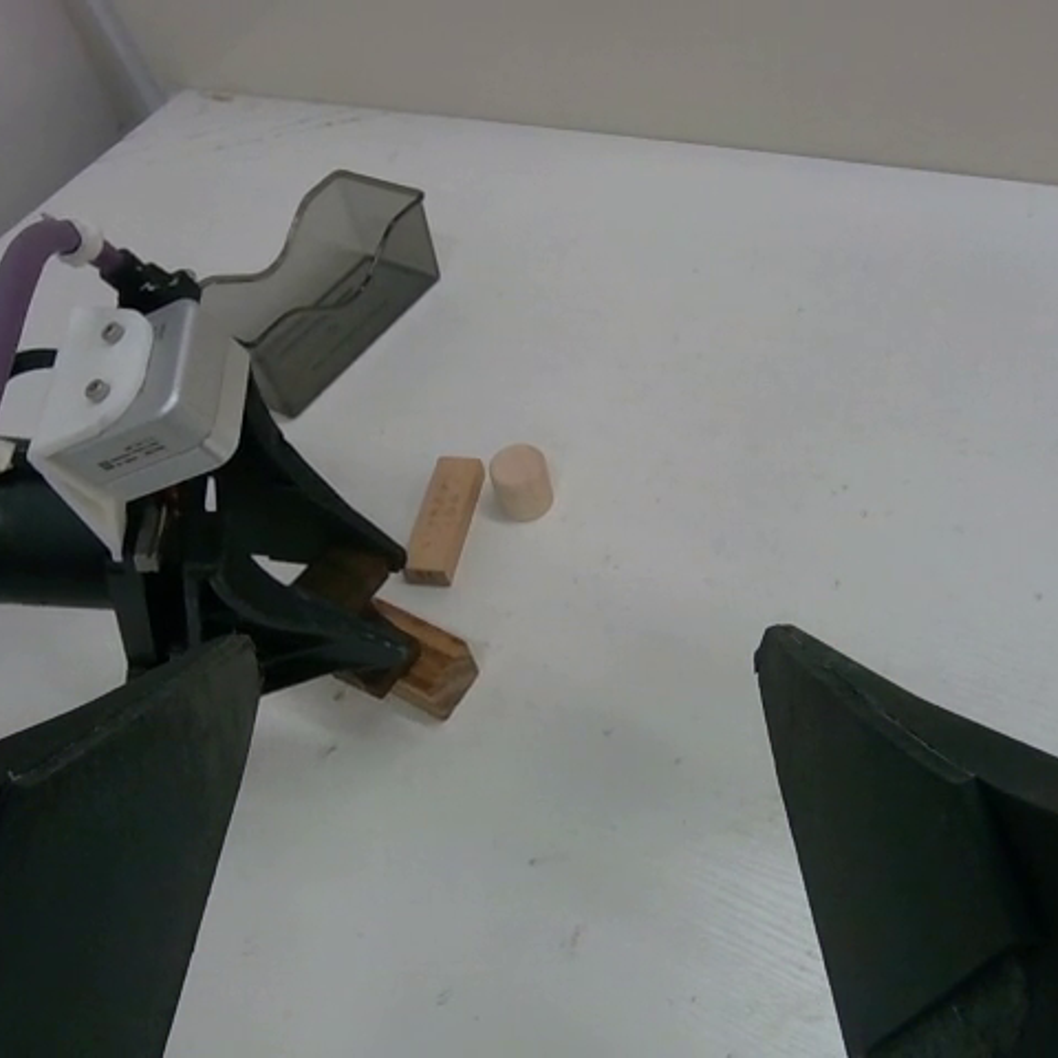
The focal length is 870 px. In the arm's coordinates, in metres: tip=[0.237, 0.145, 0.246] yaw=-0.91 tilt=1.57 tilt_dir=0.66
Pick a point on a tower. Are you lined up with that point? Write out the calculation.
Tower: pixel (428, 668)
Spot straight below the gripper: (625, 973)
Gap right in the image ~ -0.075 m
Gap up in the image ~ 0.119 m
Image right, in the arm's axes = (cos(yaw), sin(yaw)) = (cos(-0.91), sin(-0.91)) = (0.614, -0.790)
Image up, in the arm's axes = (-sin(yaw), cos(yaw)) = (0.790, 0.614)
Move = gap right * image right + gap up * image up = -0.075 * (0.614, -0.790) + 0.119 * (0.790, 0.614) = (0.048, 0.132) m
Goal = tip + move = (0.237, 0.145) + (0.048, 0.132) = (0.285, 0.277) m
Distance to move = sqrt(0.048**2 + 0.132**2) = 0.140 m
Lined up (within 0.02 m)? 0.140 >= 0.02, so no
